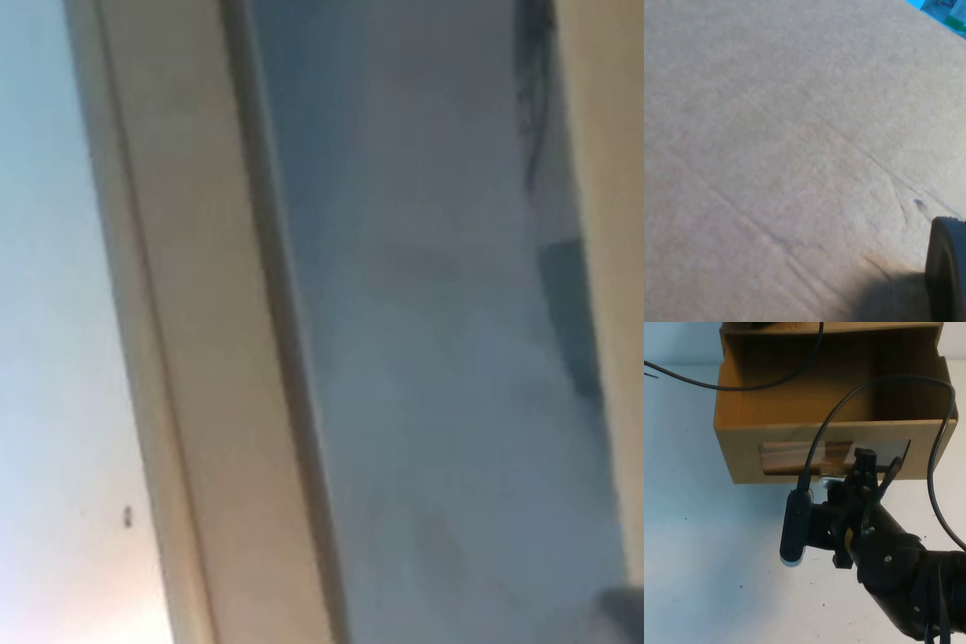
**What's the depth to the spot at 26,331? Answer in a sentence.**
In this image, the depth of the spot at 26,331 is roughly 278 millimetres.

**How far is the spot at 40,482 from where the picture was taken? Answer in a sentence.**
From the lens, the spot at 40,482 is about 278 millimetres away.

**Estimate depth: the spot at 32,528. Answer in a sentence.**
In this image, the depth of the spot at 32,528 is roughly 274 millimetres.

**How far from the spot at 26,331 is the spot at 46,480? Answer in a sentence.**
The actual distance between the spot at 46,480 and the spot at 26,331 is close to 25 millimetres.

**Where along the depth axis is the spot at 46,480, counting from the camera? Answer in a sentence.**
The camera sees the spot at 46,480 at a depth of 280 millimetres.

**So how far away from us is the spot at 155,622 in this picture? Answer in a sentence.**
From the lens, the spot at 155,622 is about 308 millimetres away.

